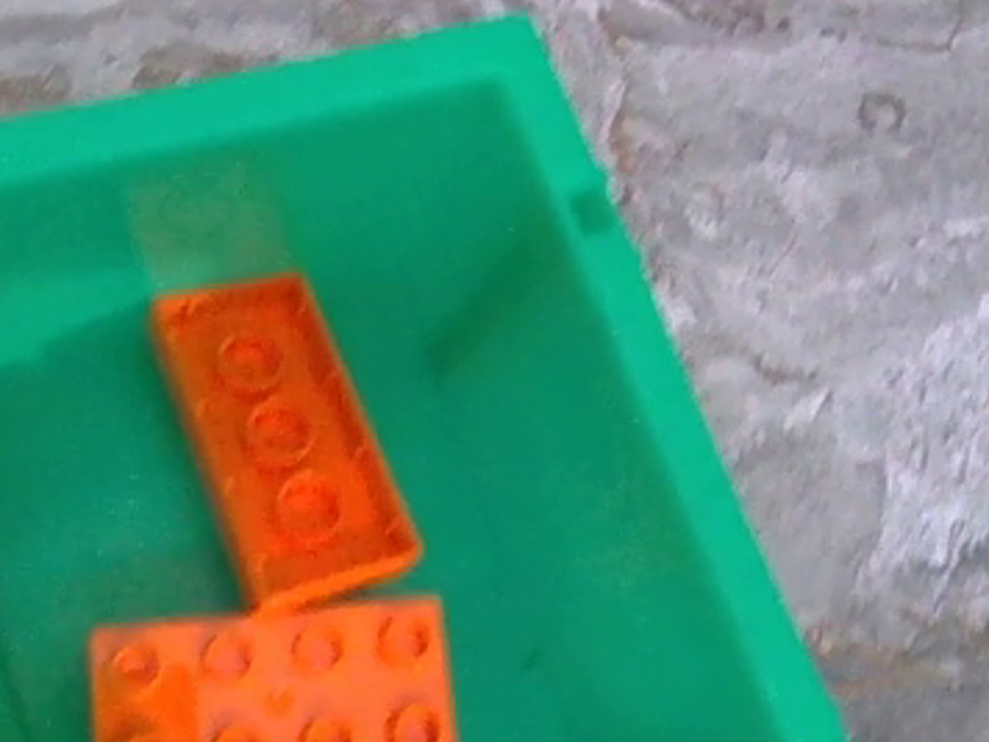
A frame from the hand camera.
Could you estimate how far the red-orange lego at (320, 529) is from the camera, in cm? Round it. About 20 cm.
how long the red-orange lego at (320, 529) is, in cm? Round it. About 6 cm.
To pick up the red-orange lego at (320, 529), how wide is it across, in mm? About 31 mm.
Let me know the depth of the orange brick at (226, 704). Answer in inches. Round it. About 7 in.
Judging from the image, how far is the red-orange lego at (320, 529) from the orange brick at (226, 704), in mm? About 35 mm.
